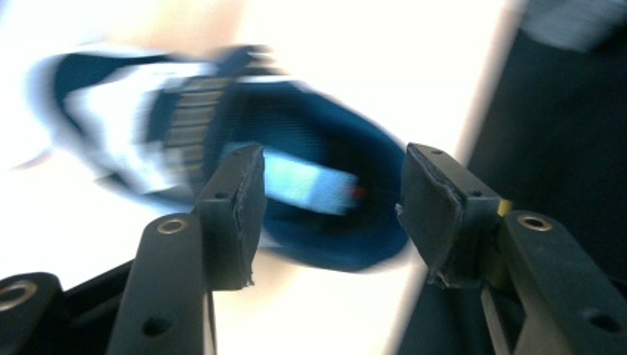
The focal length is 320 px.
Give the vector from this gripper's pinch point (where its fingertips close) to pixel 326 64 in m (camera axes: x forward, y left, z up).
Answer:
(0.111, -0.004, 0.073)

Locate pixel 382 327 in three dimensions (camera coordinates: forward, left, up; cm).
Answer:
(21.3, -4.6, -10.0)

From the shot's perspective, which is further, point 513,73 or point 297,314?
point 513,73

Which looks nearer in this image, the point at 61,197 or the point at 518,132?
the point at 61,197

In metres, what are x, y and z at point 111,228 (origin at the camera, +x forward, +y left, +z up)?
(0.199, 0.126, -0.032)

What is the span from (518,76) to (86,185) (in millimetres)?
309

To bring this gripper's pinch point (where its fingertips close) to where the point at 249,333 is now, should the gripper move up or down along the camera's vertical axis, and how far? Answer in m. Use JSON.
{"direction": "down", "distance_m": 0.104}

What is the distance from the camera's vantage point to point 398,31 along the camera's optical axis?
0.226 metres

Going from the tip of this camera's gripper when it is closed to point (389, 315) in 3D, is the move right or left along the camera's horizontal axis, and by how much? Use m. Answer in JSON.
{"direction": "right", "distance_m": 0.046}

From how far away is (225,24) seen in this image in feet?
0.700

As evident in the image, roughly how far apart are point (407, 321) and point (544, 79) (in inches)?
8.21

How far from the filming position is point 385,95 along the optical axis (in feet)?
0.729

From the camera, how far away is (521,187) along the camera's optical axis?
0.234 meters

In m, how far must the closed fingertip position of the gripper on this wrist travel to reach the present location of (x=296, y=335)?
0.147

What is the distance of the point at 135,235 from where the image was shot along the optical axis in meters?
0.200

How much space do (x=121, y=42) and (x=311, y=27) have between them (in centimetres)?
12.4

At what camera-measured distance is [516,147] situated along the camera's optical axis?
0.235 m

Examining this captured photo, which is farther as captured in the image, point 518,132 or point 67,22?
point 518,132

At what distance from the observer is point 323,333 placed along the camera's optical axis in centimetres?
20.9

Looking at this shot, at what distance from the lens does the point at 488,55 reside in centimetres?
23.2

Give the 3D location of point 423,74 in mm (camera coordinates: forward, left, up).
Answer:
(226, -78, 73)

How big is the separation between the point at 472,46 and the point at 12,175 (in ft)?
1.036

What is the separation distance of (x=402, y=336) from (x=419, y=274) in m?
0.043

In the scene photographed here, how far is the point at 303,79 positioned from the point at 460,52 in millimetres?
116

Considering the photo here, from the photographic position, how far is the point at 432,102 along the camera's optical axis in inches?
8.88
